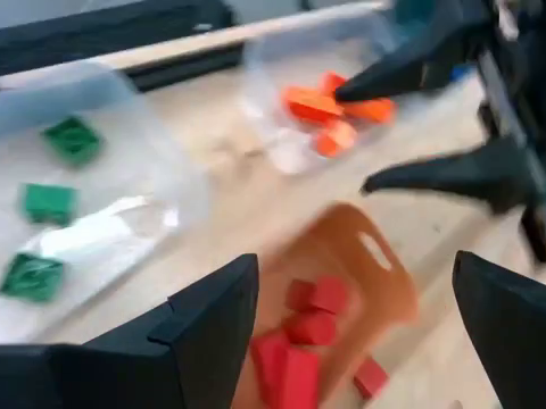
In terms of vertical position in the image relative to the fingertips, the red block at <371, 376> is further down.
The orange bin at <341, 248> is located 30.7 cm from the end effector's fingertips.
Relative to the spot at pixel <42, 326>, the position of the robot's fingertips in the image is higher.
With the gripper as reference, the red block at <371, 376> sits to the right.
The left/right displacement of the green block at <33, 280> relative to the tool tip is 22.7 cm to the left.
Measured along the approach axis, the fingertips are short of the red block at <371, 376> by 21.7 cm.
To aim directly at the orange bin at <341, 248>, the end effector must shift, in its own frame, down.
